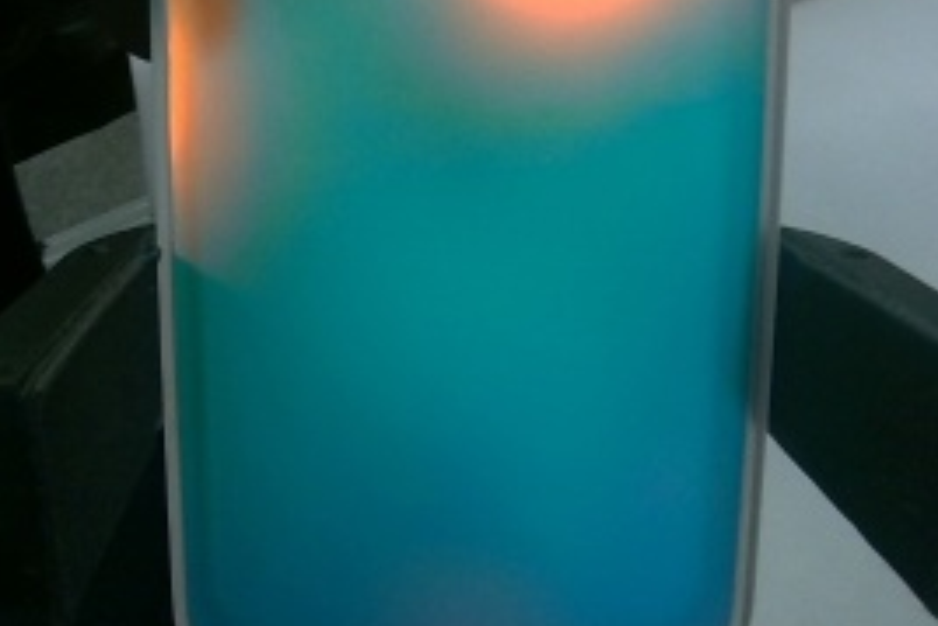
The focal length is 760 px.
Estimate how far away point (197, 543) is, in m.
0.078
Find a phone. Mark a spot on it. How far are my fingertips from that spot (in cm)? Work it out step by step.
Where the fingertips would meet: at (451, 278), depth ~ 11.2 cm
Phone: at (460, 117), depth ~ 8.1 cm
Forward = object depth - fingertip depth = 8.1 - 11.2 = -3.1 cm
Right of the fingertips ~ -0.1 cm
Down from the fingertips ~ -1.9 cm
Distance = sqrt(forward**2 + right**2 + down**2) = sqrt((-3.1)**2 + (-0.1)**2 + (-1.9)**2) = 3.6 cm
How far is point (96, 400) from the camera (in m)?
0.070
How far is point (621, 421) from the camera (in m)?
0.077
